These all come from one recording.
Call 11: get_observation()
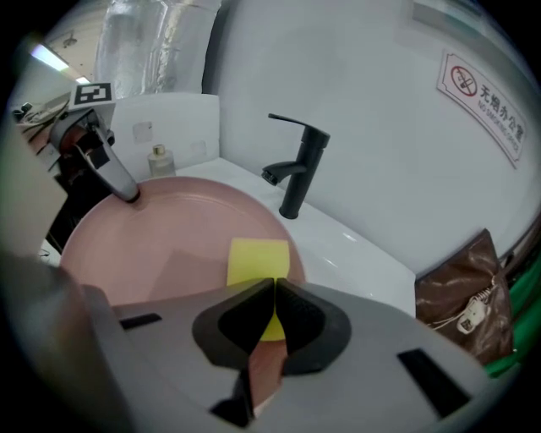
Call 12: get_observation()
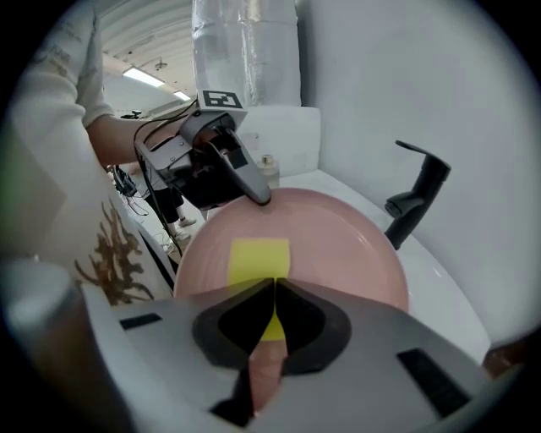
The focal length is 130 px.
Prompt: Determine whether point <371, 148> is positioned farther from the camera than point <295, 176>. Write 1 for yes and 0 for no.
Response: 0

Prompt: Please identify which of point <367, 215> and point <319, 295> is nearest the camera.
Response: point <319, 295>

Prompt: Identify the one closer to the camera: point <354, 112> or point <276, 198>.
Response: point <276, 198>

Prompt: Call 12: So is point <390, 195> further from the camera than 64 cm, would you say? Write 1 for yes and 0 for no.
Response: 0

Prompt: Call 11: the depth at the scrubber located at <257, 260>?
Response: about 12 cm

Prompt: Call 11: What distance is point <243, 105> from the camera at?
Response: about 32 cm

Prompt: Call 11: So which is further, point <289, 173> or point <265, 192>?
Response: point <265, 192>

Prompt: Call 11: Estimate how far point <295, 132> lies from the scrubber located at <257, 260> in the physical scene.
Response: about 30 cm

